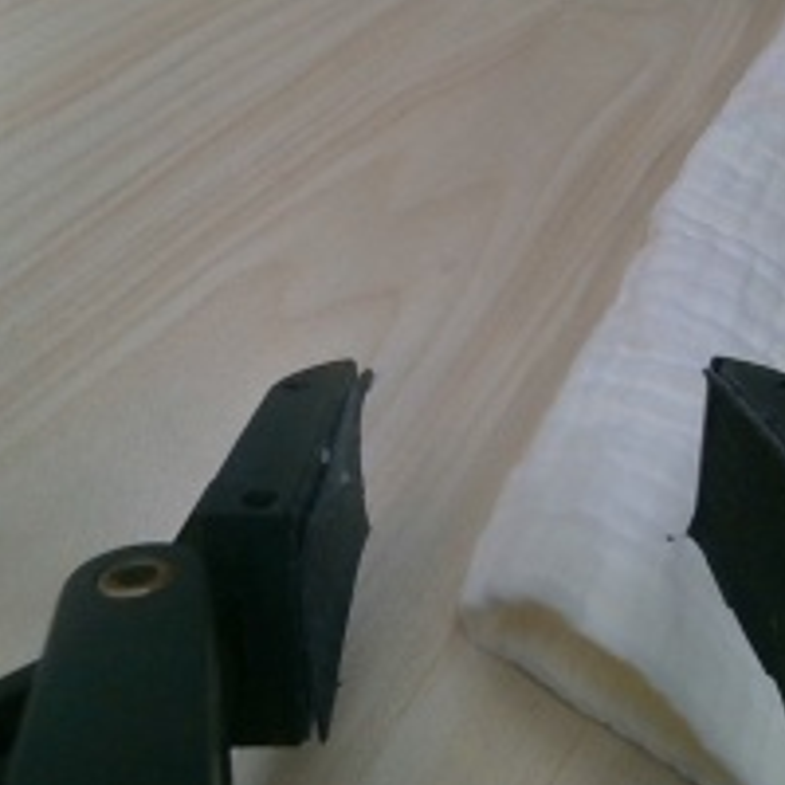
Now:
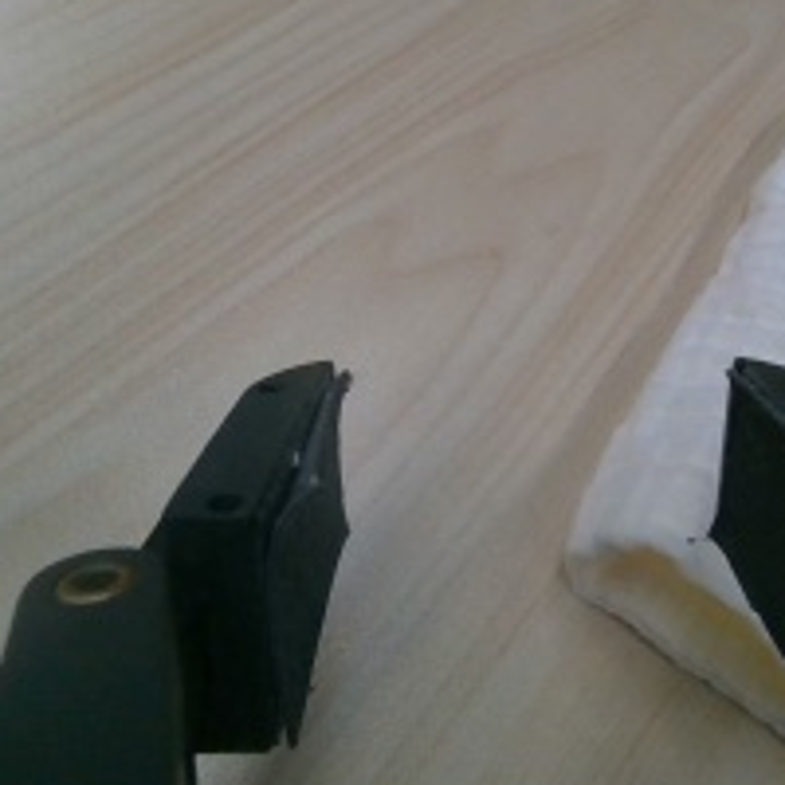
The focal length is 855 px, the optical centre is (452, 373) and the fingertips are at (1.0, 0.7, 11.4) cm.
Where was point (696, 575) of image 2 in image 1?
[592, 622]
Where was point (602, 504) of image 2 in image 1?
[493, 553]
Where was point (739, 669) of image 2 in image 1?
[638, 712]
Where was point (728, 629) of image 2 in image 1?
[626, 675]
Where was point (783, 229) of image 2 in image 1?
[678, 255]
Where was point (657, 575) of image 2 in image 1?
[550, 623]
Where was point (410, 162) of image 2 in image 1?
[302, 201]
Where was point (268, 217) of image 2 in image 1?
[157, 265]
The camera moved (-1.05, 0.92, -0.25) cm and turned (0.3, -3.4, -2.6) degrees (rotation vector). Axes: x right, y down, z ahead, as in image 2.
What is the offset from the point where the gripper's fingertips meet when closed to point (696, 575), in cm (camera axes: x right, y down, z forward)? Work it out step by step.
In image 1: (592, 622)
Lens distortion: small
Without the rotation = (592, 622) rotated by (-0.3, 3.4, 2.6) degrees = (633, 637)
Parallax in x = 633 - 696 = -63 px
Pixels from centre = 633 - 452 = 181 px
Depth = (focal length * move right - pixels from centre * move ahead) / parallax = (855 * (-1.05) - 181 * (-0.25)) / (-63) = (-897.75 - (-45.25)) / (-63) = -852.5 / (-63) = 13.5 cm
Right of the camera = (x - centre x) * depth / focal length = (696 - 452) * 13.5 / 855 = 3.9 cm
Down from the camera = (y - centre y) * depth / focal length = (575 - 373) * 13.5 / 855 = 3.2 cm
Offset = (right, down, depth) - fingertips = (3.9, 3.2, 13.5) - (1.0, 0.7, 11.4) = (2.9, 2.5, 2.1) cm
Would closing now pinch that exact spot? no
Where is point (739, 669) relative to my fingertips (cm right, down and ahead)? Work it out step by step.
In image 1: (638, 712)
Lens distortion: small
Without the rotation = (638, 712) rotated by (-0.3, 3.4, 2.6) degrees = (676, 731)
Parallax in x = 676 - 739 = -63 px
Pixels from centre = 676 - 452 = 224 px
Depth = (focal length * move right - pixels from centre * move ahead) / parallax = (855 * (-1.05) - 224 * (-0.25)) / (-63) = (-897.75 - (-56)) / (-63) = -841.75 / (-63) = 13.4 cm
Right of the camera = (x - centre x) * depth / focal length = (739 - 452) * 13.4 / 855 = 4.5 cm
Down from the camera = (y - centre y) * depth / focal length = (669 - 373) * 13.4 / 855 = 4.6 cm
Offset = (right, down, depth) - fingertips = (4.5, 4.6, 13.4) - (1.0, 0.7, 11.4) = (3.5, 3.9, 2.0) cm
Would closing now pinch that exact spot? no
